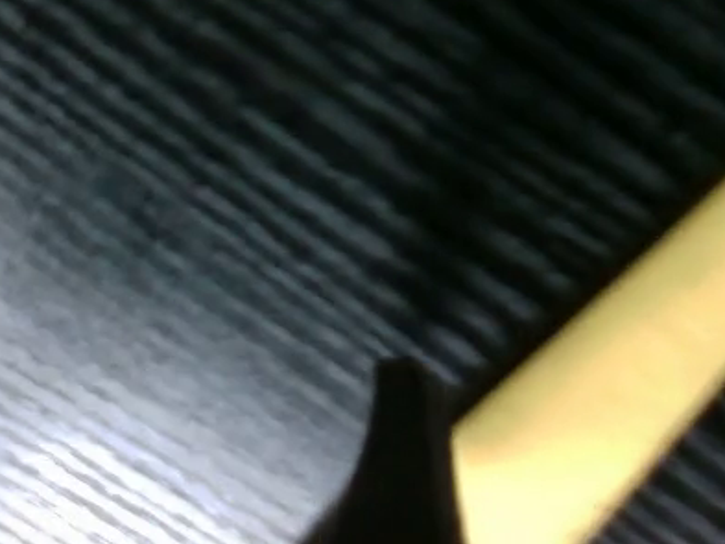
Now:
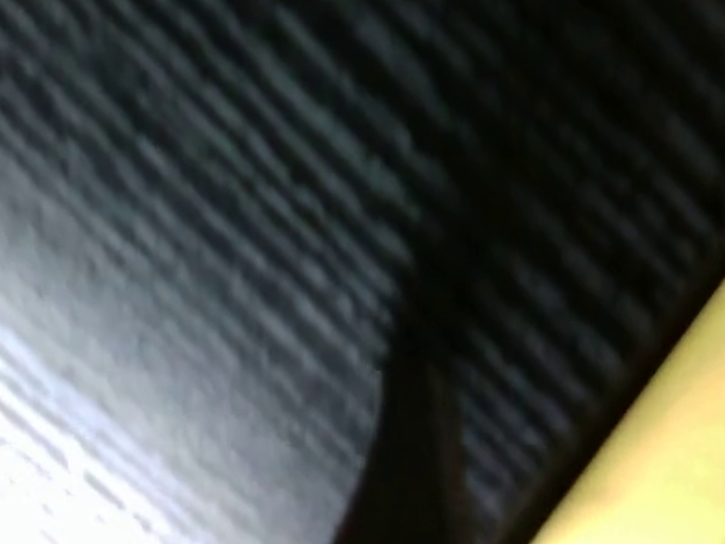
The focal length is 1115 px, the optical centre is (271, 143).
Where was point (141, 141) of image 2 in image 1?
[164, 247]
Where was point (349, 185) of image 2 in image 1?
[354, 254]
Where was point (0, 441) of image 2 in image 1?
[95, 538]
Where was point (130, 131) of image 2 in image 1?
[153, 240]
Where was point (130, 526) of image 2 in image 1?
out of view
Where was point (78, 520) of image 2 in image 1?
out of view
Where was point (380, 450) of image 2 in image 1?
on the gripper
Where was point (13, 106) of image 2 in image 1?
[51, 236]
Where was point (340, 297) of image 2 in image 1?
[368, 358]
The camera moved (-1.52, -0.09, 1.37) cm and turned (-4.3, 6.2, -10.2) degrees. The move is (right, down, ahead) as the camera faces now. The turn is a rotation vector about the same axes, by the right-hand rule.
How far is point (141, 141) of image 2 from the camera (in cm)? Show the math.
Match in image 1: (164, 247)
Lens distortion: small
Corrected for the turn = (164, 247) rotated by (4.3, -6.2, 10.2) degrees = (32, 133)
Parallax in x = 32 − 141 = -109 px
Pixels from centre = 32 − 271 = -239 px
Depth = (focal length × move right − pixels from centre × move ahead) / parallax = (1115 × (-1.52) − (-239) × 1.37) / (-109) = (-1694.8 − (-327.43)) / (-109) = -1367.37 / (-109) = 12.5 cm
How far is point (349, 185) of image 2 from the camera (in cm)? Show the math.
Match in image 1: (354, 254)
Lens distortion: small
Corrected for the turn = (354, 254) rotated by (4.3, -6.2, 10.2) degrees = (220, 172)
Parallax in x = 220 − 349 = -129 px
Pixels from centre = 220 − 271 = -51 px
Depth = (focal length × move right − pixels from centre × move ahead) / parallax = (1115 × (-1.52) − (-51) × 1.37) / (-129) = (-1694.8 − (-69.87)) / (-129) = -1624.93 / (-129) = 12.6 cm
